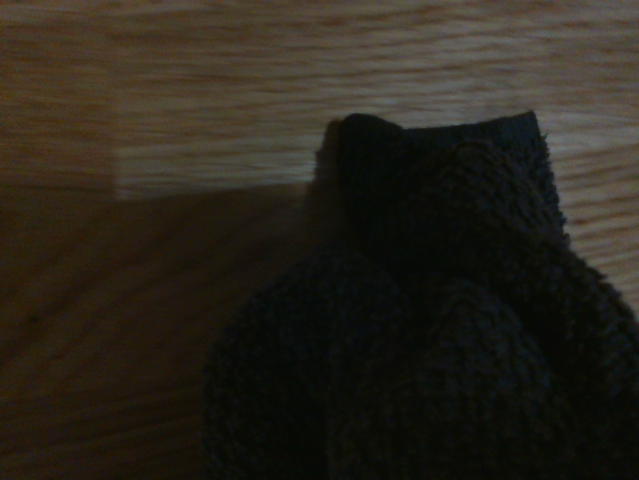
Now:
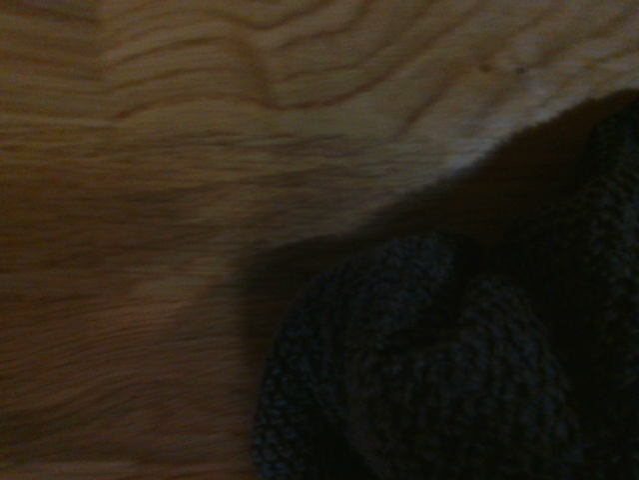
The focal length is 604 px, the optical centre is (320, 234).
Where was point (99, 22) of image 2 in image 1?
out of view
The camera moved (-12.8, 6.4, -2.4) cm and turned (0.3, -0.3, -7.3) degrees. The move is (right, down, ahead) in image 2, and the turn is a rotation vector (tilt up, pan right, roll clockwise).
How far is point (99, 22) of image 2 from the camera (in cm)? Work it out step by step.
Match in image 1: out of view, so can't triangulate
Depth by eye ≈ 18.5 cm
